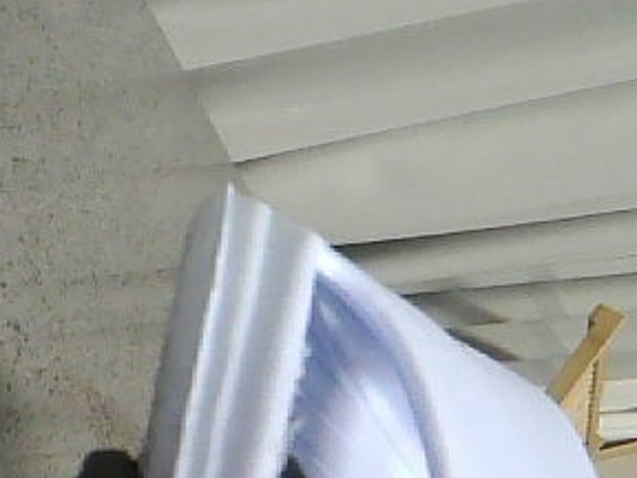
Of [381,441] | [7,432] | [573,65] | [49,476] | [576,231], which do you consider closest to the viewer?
[381,441]

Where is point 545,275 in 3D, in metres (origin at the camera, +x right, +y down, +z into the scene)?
(0.217, 0.035, 1.090)

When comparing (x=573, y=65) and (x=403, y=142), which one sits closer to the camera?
(x=573, y=65)

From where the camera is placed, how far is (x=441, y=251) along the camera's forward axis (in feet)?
3.336

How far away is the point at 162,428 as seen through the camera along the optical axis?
0.098 meters

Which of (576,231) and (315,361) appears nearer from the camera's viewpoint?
(315,361)

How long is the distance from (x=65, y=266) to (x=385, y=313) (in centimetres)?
30.6

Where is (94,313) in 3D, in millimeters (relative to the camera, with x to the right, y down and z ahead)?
(-97, 32, 462)

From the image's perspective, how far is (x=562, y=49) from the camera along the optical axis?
0.701 meters

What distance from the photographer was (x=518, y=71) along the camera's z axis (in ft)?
2.324

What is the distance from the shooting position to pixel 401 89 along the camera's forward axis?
0.716m

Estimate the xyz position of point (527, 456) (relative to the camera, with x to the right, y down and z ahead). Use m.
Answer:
(0.031, 0.033, 0.171)

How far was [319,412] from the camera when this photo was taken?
0.158 m

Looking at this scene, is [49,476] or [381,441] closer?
[381,441]

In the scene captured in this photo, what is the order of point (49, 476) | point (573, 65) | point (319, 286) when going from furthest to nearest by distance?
point (573, 65) > point (49, 476) > point (319, 286)

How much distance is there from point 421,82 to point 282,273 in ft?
2.039

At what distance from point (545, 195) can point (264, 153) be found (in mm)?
235

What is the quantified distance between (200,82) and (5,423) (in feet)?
1.247

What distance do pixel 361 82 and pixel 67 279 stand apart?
0.331 meters

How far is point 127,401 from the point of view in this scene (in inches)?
19.51

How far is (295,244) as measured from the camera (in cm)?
10.7

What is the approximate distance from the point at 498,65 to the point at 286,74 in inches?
5.31

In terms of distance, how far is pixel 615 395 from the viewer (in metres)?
1.415
